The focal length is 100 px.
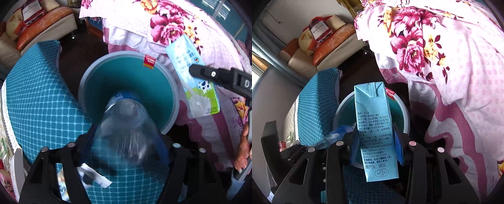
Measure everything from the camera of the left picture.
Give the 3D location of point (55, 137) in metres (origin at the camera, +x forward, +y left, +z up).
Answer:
(0.117, 0.106, -0.055)

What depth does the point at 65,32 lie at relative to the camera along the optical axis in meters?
0.652

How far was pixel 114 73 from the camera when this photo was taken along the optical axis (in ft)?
0.929

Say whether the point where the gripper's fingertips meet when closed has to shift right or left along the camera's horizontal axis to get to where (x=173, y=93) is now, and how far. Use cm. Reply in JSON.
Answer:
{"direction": "right", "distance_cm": 12.5}

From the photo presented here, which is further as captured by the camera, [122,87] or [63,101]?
[122,87]

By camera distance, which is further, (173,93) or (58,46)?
(58,46)

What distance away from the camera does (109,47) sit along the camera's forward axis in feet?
1.307

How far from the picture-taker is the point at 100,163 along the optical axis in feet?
0.366

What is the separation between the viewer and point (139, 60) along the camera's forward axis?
0.251m

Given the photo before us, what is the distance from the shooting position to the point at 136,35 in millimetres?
311

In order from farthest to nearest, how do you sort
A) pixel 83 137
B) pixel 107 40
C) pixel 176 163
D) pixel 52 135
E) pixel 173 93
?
pixel 107 40, pixel 173 93, pixel 52 135, pixel 83 137, pixel 176 163

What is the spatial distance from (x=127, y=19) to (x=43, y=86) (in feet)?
1.107

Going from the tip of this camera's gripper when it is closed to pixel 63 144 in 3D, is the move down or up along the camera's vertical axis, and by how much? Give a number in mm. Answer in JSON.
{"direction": "down", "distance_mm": 29}

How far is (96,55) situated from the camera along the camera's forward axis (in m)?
0.793

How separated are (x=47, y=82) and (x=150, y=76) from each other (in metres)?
0.271

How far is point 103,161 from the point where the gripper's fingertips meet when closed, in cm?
5.7

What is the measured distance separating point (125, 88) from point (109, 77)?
101mm

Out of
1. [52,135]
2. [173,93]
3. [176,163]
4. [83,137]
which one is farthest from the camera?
[173,93]

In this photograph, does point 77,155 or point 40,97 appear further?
point 40,97

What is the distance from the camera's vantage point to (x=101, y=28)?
444 mm

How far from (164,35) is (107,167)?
1.093 ft

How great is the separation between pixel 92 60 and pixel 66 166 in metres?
0.879

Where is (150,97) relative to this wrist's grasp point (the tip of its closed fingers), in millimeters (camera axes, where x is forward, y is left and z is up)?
(215, -99, 53)

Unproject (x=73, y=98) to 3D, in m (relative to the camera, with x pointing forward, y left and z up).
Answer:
(0.141, 0.081, 0.006)

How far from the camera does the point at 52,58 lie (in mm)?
269

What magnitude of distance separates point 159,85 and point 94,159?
0.253 m

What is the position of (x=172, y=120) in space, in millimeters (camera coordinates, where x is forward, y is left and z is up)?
(188, -108, -40)
